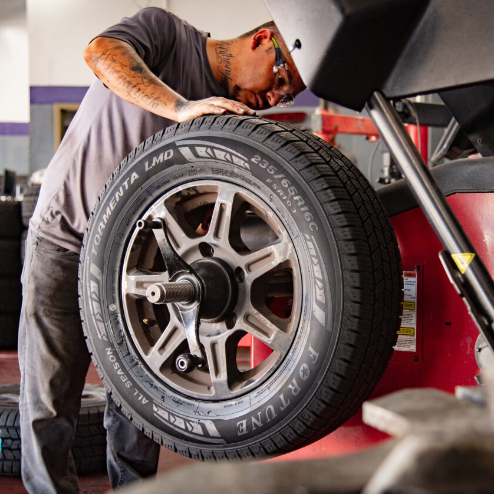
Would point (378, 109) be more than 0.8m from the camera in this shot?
yep

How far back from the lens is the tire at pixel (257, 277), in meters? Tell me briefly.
1.96m, roughly.

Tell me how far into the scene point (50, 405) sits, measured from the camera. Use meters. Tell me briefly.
It's roughly 2.51m from the lens.

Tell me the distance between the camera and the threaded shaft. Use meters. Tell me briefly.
The camera is 1.90m from the threaded shaft.

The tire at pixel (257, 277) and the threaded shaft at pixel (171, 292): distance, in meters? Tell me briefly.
Just about 0.19m.

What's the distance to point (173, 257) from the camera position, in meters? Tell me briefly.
It's 2.03m away.

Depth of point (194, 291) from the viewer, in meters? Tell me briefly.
Roughly 1.93m.

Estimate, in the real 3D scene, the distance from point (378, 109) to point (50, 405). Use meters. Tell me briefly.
Just about 1.26m.

